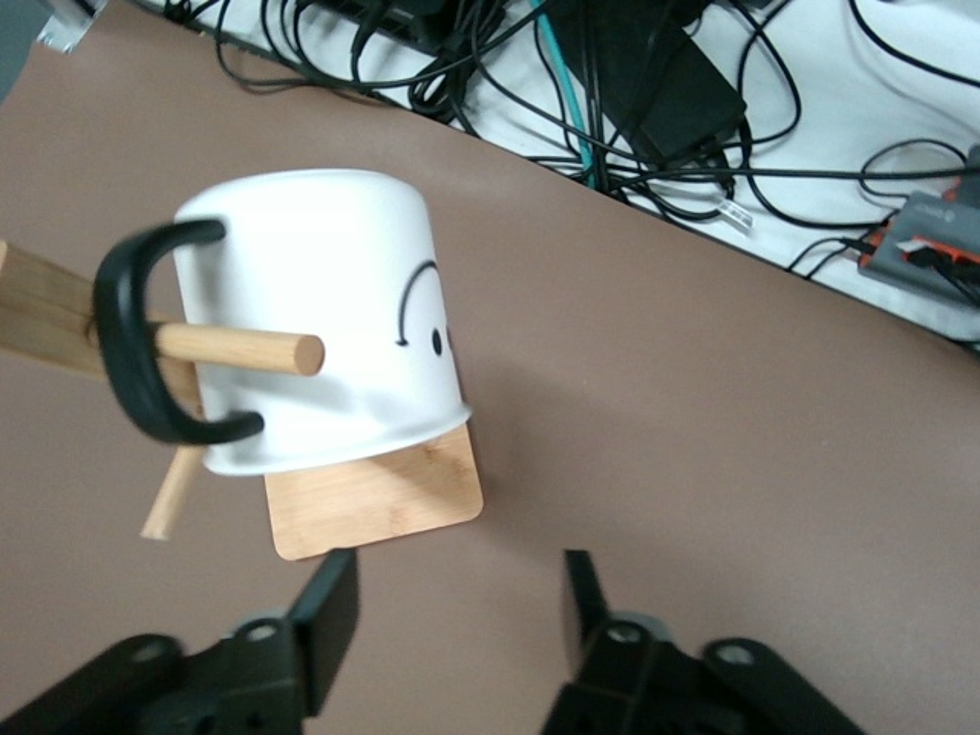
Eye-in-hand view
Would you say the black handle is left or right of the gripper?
left
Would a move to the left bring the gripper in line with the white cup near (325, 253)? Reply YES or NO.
YES
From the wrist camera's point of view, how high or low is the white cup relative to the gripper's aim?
up: 97 millimeters
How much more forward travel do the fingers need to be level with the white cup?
24 millimeters
